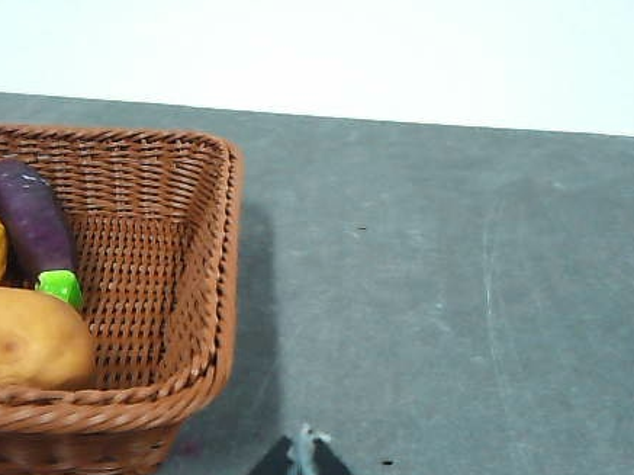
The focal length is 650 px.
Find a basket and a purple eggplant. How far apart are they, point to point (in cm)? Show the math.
Basket: pixel (148, 198), depth ≈ 44.8 cm
Purple eggplant: pixel (16, 193), depth ≈ 37.4 cm
Gap in the image plane ≈ 5.8 cm
Depth gap = 44.8 − 37.4 = 7.4 cm
Total distance = √(gap in the image plane² + depth gap²) = √(5.8² + 7.4²) = 9.4 cm
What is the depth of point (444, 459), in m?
0.30
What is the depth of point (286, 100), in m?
0.71
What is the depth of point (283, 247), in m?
0.46
